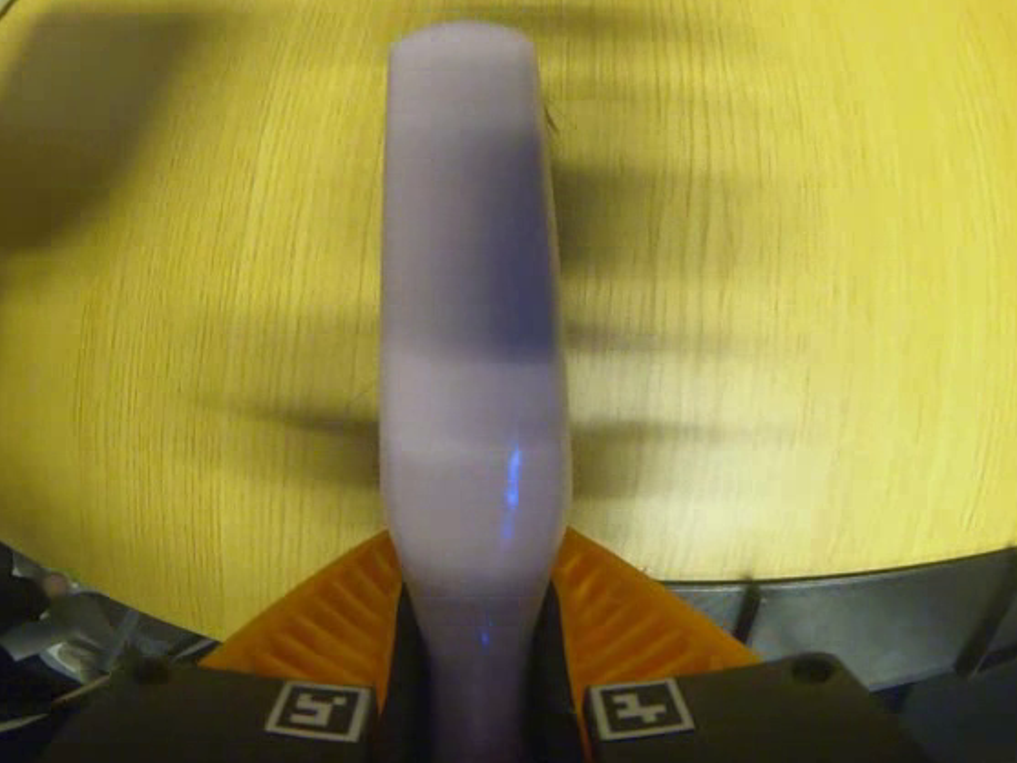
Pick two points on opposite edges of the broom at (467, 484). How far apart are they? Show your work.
Actual span ≈ 3.4 cm
Edges: (380, 484), (568, 484)
Span in pixels = 568 − 380 = 188 px
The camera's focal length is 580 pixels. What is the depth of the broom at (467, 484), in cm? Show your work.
Depth = focal length × actual span / span in pixels = 580 × 3.4 / 188 = 10.5 cm
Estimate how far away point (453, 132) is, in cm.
10.3
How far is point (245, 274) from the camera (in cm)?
20.1
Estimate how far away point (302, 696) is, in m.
0.066
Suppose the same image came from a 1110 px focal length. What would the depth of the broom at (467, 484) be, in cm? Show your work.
Depth = focal length × actual span / span in pixels = 1110 × 3.4 / 188 = 20.1 cm
